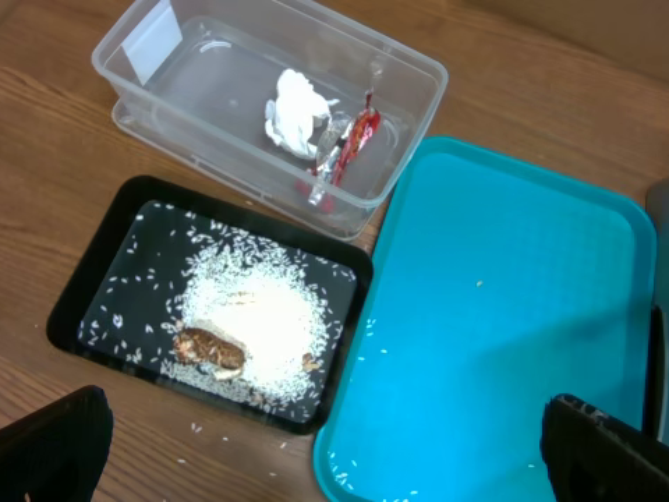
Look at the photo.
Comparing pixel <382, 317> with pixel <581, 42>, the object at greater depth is pixel <581, 42>.
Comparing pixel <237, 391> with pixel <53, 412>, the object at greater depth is pixel <237, 391>.
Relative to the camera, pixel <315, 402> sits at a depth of 43.2cm.
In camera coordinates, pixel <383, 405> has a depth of 43.9cm.
